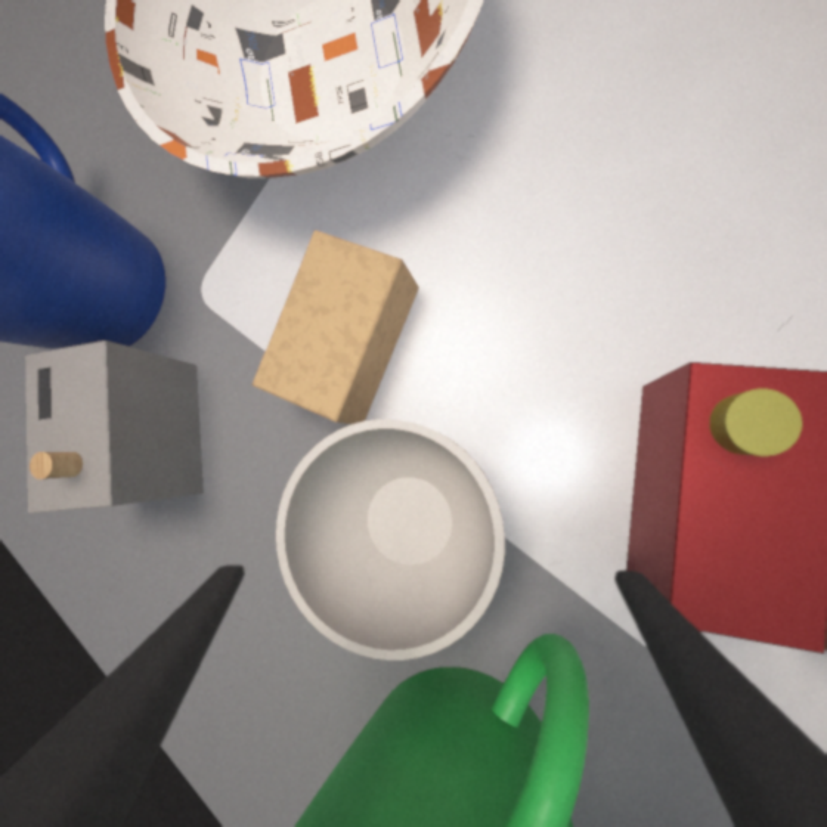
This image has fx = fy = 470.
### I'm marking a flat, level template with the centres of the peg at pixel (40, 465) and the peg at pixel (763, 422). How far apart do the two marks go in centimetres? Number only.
22.5

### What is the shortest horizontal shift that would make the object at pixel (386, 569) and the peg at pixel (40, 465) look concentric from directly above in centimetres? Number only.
12.2

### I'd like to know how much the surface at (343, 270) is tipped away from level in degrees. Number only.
0

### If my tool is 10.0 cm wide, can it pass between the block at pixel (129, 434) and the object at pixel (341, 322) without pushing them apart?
no

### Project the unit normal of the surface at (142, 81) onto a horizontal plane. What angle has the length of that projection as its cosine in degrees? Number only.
28

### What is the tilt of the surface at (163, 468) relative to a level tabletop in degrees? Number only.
90

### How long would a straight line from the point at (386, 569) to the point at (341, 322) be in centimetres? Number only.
10.1

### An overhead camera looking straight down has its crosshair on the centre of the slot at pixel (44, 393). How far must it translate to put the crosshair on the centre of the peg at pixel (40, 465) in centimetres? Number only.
3.1

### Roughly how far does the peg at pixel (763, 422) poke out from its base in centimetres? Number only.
1.1

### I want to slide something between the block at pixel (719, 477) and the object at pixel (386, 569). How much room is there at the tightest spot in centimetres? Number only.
4.6

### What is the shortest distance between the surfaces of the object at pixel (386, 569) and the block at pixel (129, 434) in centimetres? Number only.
6.1

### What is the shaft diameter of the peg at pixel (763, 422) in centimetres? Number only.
1.7

